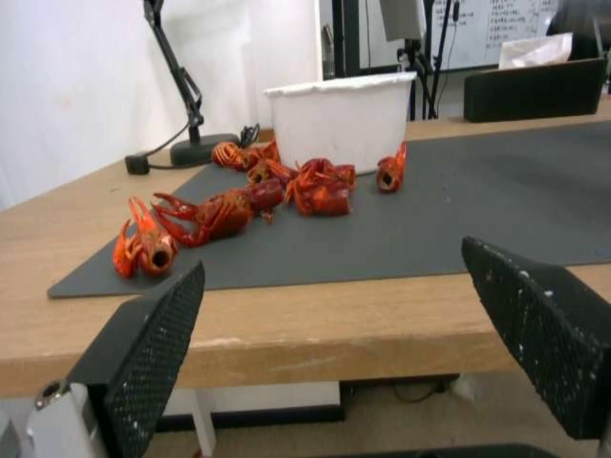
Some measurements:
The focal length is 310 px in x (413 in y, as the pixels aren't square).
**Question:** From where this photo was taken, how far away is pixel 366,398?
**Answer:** 1145 millimeters

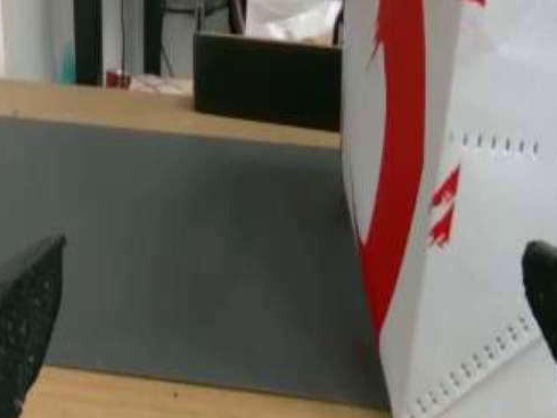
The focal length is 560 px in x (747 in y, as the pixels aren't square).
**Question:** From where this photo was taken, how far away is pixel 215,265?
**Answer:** 348 millimeters

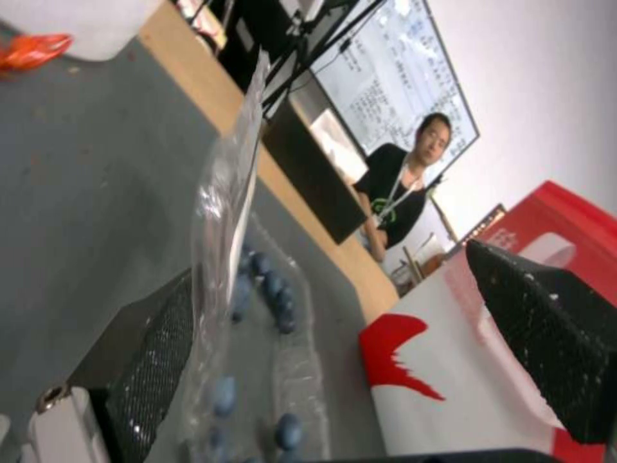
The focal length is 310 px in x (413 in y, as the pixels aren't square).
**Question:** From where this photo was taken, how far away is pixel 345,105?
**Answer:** 2664 millimeters

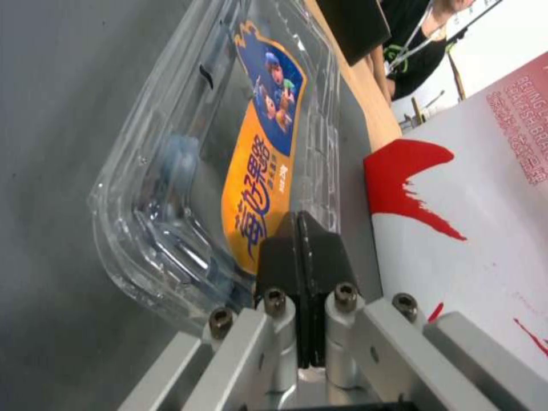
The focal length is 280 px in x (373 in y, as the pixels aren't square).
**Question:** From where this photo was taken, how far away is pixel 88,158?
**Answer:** 99 millimeters

